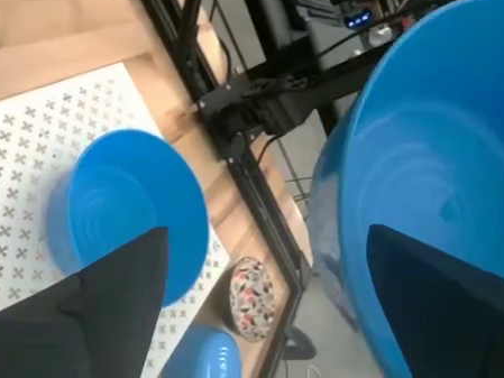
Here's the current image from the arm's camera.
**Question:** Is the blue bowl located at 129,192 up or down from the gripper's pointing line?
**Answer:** Down

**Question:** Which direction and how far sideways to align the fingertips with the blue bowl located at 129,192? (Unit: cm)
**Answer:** Left 9.1 centimetres

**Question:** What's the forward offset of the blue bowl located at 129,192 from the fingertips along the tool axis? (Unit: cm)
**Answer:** ~15.6 centimetres

